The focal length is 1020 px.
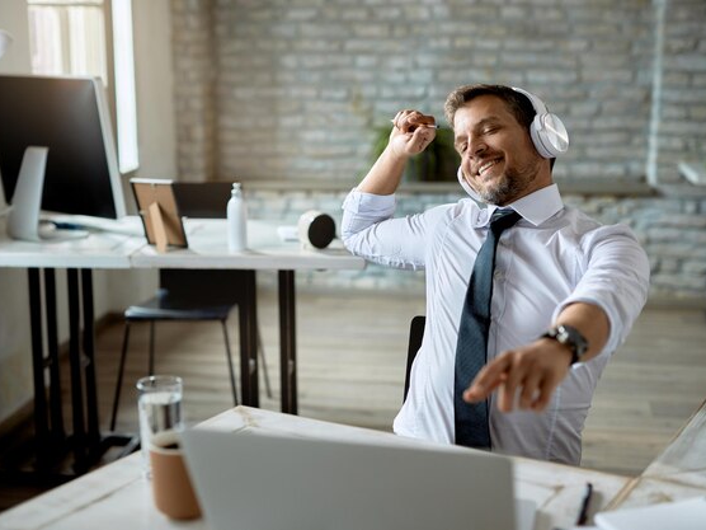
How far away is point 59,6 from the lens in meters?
4.79

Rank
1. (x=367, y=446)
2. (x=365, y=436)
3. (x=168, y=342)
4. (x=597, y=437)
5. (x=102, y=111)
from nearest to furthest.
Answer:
(x=367, y=446), (x=365, y=436), (x=102, y=111), (x=597, y=437), (x=168, y=342)

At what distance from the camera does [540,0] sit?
5.82 metres

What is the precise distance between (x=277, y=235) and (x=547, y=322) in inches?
66.1

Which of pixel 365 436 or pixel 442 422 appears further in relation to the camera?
pixel 442 422

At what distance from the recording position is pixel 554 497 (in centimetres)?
147

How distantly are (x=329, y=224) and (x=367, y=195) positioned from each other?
2.86 feet

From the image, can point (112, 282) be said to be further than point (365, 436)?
Yes

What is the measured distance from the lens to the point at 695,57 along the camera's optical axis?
18.4 ft

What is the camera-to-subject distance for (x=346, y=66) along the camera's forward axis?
19.8 ft

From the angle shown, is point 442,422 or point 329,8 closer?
point 442,422

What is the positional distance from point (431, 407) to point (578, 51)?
4242 millimetres

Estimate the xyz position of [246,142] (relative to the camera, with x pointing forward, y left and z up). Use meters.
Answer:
(6.20, 0.65, 0.74)

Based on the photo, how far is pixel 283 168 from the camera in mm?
6200

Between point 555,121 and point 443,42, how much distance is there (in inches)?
158

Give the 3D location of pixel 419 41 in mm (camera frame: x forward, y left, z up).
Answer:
(5957, -390, 1307)

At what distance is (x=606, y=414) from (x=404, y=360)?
1046 millimetres

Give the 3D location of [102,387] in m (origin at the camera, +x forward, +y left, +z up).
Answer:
(4.36, 1.08, -0.52)

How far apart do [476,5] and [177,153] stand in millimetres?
1940

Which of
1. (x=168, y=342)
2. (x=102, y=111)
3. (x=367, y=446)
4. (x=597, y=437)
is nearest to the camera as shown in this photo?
(x=367, y=446)

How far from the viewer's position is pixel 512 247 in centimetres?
207

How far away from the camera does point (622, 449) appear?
369cm

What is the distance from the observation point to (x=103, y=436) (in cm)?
369
